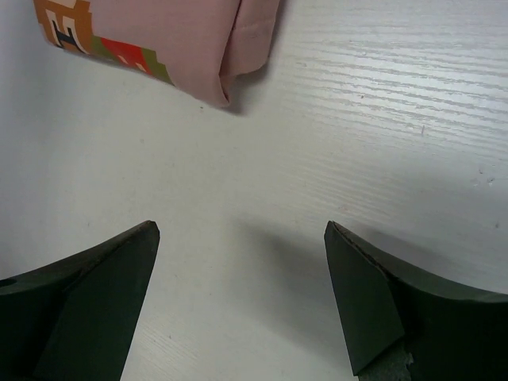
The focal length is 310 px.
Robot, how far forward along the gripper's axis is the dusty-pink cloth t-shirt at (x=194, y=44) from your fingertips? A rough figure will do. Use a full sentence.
Along the tool axis, the dusty-pink cloth t-shirt at (x=194, y=44) sits beyond the tool tip by 10 cm.

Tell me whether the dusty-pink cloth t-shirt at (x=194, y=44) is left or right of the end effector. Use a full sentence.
Relative to my fingers, the dusty-pink cloth t-shirt at (x=194, y=44) is on my left.

